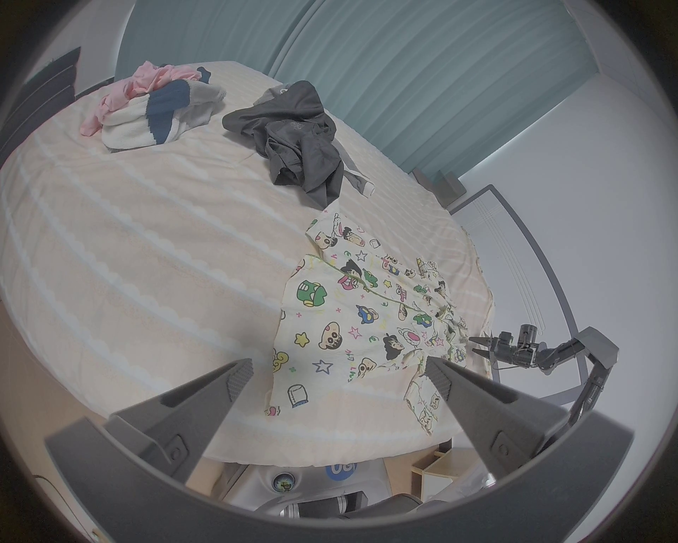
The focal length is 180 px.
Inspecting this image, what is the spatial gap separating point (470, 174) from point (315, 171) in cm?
174.2

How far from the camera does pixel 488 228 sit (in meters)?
1.020

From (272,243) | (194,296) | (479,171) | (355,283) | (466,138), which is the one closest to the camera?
(194,296)

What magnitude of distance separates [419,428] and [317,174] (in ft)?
1.837

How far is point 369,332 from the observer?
1.067 feet

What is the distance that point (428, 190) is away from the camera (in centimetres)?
136.9

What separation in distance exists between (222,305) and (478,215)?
1.576 m

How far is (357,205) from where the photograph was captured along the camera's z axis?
52.1 cm

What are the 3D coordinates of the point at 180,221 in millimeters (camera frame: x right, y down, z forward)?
(-234, -75, 216)

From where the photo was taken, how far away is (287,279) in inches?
11.25

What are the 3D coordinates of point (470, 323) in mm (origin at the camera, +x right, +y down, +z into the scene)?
(497, 194, 581)

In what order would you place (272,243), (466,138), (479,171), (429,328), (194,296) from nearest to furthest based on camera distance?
(194,296) → (272,243) → (429,328) → (466,138) → (479,171)

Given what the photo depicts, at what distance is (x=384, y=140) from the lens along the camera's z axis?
1242mm

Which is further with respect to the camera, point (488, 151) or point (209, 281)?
point (488, 151)

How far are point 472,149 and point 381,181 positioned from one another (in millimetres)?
1269

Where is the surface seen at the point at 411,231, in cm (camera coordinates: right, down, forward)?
(28.6, -15.6, 67.9)

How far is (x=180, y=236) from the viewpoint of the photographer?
0.209 metres

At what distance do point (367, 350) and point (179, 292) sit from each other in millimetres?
292

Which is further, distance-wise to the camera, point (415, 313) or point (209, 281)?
point (415, 313)

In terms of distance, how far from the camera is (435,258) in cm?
70.2

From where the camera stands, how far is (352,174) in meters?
0.566

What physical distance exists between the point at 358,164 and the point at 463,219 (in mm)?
1037

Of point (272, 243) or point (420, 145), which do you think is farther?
point (420, 145)
